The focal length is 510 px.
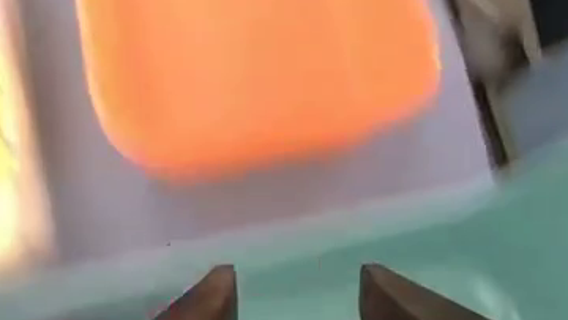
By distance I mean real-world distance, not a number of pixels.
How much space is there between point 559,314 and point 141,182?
7.55 inches

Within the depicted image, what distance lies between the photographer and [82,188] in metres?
0.235

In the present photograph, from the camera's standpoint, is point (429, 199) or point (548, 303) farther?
point (429, 199)

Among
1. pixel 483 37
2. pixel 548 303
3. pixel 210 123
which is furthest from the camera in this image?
pixel 483 37

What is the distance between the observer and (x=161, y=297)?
223 millimetres

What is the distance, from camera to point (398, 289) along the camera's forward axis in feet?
0.295

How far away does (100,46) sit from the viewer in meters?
0.195

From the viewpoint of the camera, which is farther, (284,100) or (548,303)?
(284,100)

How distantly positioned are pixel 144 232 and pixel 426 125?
15.2 cm

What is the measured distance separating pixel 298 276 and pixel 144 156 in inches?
3.61

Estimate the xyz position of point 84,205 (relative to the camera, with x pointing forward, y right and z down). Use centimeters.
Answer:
(23.3, -9.4, 2.1)

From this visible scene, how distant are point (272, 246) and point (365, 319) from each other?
130mm

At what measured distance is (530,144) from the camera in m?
0.281

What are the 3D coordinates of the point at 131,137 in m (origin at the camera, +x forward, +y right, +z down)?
(0.177, -0.053, -0.008)

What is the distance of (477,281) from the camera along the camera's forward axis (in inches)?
9.67

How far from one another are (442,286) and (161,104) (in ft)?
0.526

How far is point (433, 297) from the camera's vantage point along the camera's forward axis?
87 mm

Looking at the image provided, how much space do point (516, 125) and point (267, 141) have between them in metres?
0.160

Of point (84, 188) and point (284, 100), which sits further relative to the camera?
point (284, 100)

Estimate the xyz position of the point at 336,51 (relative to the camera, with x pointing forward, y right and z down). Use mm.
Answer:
(270, 26, -55)

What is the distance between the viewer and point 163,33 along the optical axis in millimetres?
263

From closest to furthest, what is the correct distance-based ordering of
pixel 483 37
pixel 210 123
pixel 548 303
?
pixel 548 303
pixel 210 123
pixel 483 37

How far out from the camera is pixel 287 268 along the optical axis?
220mm
